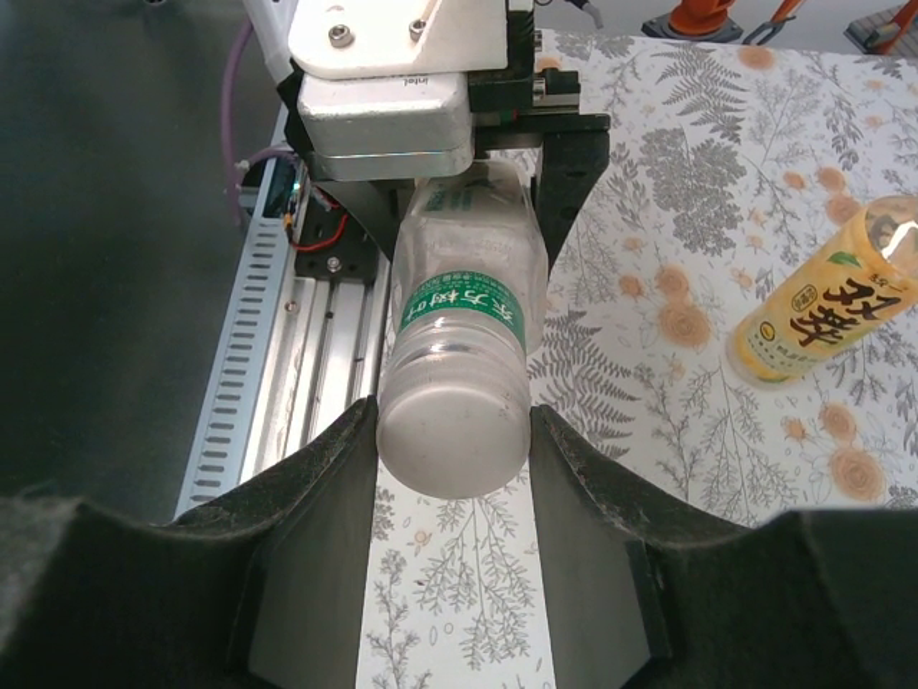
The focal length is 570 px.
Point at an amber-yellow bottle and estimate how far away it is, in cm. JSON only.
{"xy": [824, 310], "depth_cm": 36.1}
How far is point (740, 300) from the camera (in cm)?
49.9
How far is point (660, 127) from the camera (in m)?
0.581
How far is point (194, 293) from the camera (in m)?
0.479
